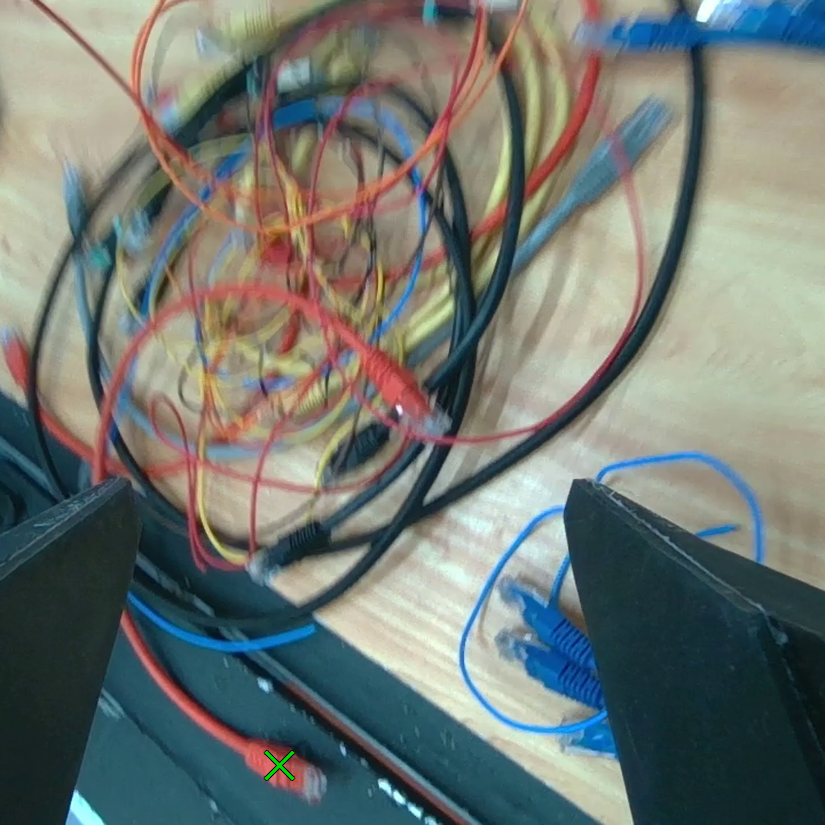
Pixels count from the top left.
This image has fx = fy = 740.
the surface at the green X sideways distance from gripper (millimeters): left: 31
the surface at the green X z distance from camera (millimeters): 318
